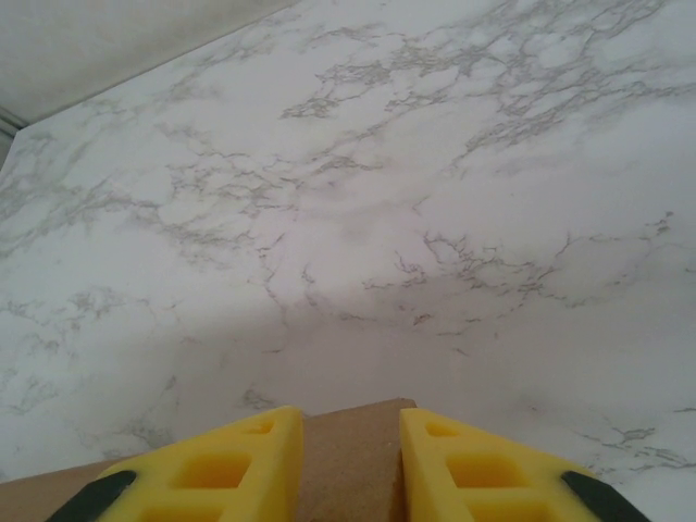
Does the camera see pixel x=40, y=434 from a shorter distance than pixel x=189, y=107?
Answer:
Yes
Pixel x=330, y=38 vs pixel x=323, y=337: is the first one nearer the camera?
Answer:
No
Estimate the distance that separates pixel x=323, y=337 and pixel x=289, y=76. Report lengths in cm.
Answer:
Roughly 28.8 cm
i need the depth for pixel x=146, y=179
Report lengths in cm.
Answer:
Roughly 49.5 cm
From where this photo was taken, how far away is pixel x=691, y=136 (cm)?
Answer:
Roughly 25.8 cm
